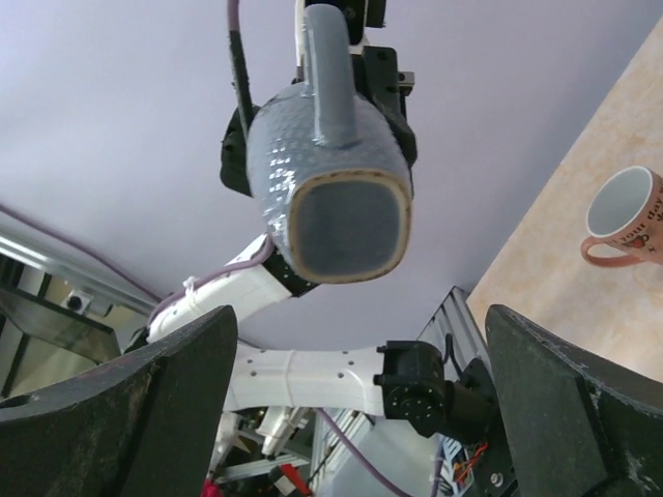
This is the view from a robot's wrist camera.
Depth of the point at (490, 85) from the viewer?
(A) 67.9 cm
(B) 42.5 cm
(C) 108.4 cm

A

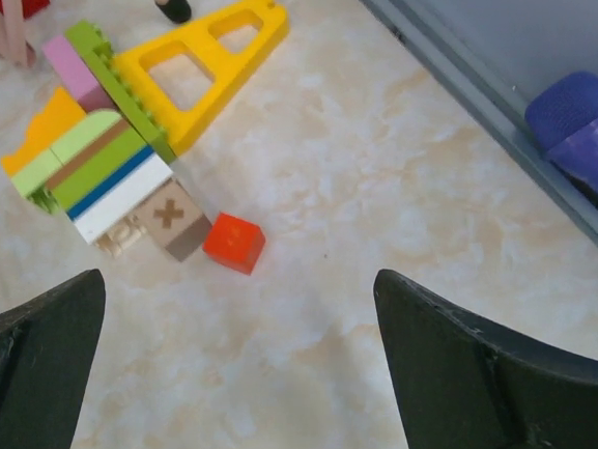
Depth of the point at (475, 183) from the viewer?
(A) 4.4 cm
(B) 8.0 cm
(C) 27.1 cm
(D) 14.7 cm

C

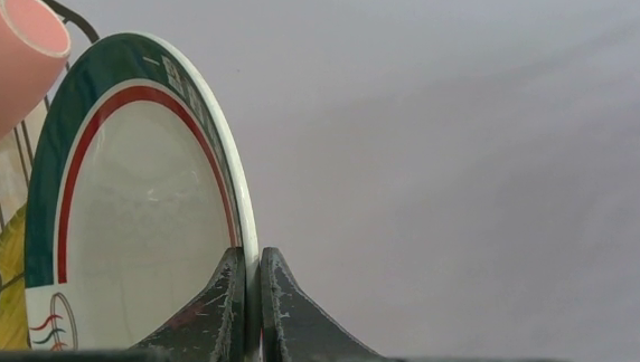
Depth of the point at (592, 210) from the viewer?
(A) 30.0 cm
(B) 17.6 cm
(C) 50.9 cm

C

